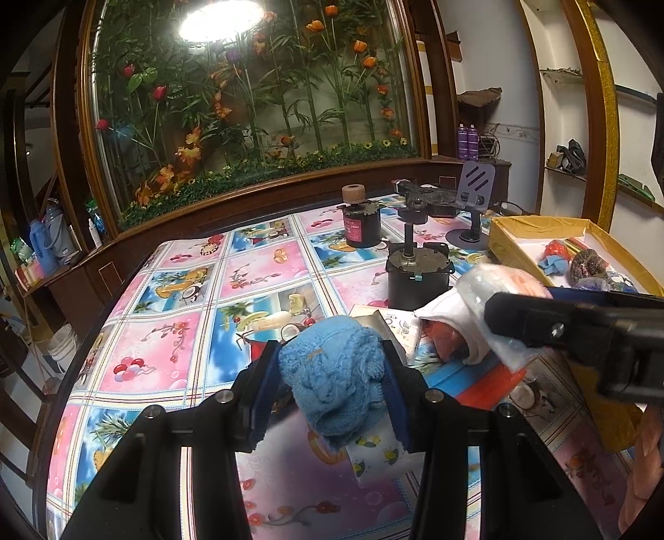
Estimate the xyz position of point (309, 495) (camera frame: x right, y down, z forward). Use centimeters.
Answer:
(-1.3, 13.5, 11.7)

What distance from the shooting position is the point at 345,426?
85mm

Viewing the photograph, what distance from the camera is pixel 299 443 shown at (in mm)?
151

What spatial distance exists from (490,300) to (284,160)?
1.280m

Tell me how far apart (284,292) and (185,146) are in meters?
1.132

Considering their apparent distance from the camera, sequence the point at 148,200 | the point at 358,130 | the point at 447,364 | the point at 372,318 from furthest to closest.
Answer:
the point at 358,130, the point at 148,200, the point at 372,318, the point at 447,364

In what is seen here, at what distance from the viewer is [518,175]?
1217 millimetres

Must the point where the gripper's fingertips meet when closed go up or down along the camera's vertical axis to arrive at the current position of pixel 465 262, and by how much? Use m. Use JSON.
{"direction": "up", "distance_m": 0.058}

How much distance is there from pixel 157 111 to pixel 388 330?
4.645 ft

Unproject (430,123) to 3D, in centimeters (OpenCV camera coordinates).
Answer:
(63.3, -98.5, 131.1)

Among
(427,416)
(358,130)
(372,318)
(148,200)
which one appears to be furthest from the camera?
(358,130)

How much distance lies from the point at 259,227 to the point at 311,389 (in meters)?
0.501

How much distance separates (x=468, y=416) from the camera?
6.5 centimetres

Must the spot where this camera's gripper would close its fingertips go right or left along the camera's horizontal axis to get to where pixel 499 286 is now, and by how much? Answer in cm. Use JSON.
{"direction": "right", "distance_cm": 7.8}

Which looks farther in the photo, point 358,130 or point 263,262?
point 358,130

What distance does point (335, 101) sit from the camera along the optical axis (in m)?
1.114

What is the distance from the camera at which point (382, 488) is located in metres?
0.115

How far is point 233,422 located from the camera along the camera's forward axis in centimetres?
6.9

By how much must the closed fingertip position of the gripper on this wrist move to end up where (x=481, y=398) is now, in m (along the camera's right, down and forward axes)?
(0.101, 0.045, 0.005)

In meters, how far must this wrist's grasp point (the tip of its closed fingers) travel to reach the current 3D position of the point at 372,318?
0.074

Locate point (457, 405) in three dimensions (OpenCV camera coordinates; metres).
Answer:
(0.041, 0.041, 0.069)

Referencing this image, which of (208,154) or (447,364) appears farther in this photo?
(208,154)

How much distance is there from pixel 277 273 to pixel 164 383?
212 mm

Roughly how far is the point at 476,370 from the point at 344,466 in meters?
0.114

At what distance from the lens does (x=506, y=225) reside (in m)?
0.286

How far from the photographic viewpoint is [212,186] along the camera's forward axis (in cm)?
111.8

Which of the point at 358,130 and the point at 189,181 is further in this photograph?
the point at 358,130
